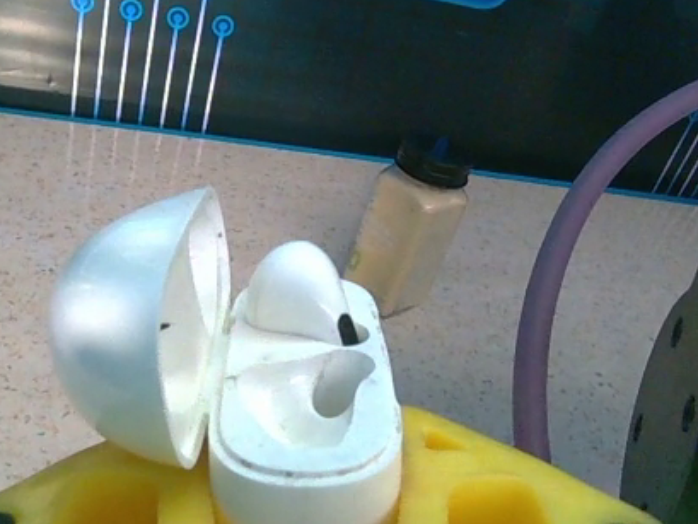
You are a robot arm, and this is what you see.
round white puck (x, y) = can't see any round white puck
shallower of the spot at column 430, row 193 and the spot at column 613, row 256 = spot at column 430, row 193
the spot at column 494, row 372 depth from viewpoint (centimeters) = 40.1
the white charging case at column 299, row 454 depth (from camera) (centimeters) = 6.4
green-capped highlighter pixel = can't see any green-capped highlighter
